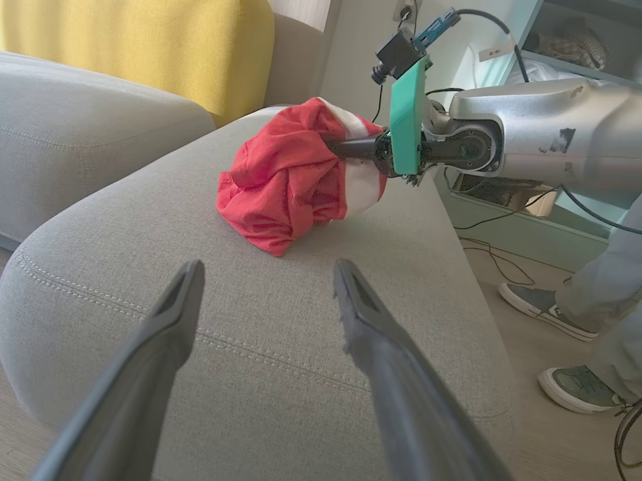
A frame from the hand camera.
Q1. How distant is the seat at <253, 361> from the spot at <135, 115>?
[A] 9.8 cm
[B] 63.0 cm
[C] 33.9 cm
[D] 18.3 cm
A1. B

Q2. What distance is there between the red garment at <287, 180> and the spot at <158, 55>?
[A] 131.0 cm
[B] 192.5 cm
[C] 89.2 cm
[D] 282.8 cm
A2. C

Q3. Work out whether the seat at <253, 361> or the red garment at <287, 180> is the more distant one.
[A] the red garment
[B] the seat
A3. A

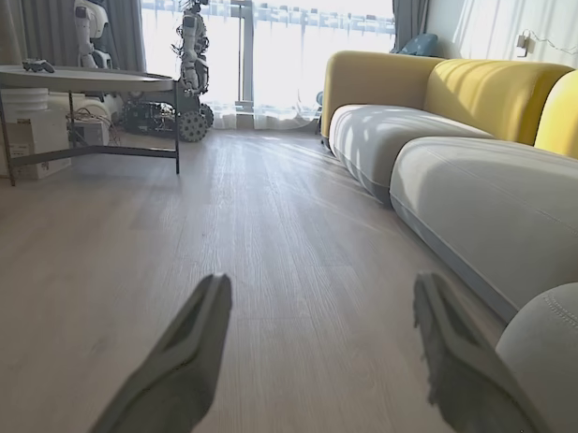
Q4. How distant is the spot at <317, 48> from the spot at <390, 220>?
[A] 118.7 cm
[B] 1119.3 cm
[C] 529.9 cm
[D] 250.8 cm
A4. D

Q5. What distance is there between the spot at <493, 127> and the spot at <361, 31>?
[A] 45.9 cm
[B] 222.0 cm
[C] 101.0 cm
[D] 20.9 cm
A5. B

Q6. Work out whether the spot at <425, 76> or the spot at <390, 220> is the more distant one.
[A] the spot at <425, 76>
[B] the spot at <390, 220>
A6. A

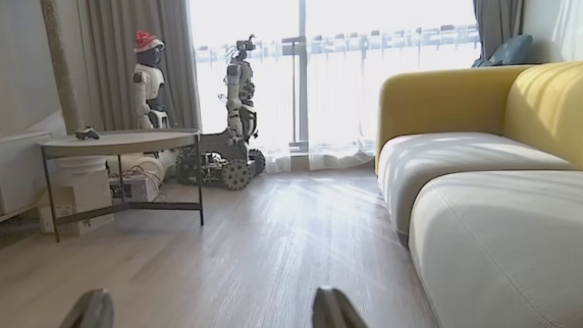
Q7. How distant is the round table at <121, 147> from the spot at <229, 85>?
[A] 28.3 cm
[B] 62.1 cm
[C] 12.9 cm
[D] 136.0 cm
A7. D

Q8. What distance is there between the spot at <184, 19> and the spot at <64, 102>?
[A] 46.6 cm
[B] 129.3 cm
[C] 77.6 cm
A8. B

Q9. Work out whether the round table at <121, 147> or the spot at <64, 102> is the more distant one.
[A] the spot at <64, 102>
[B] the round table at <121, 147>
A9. A

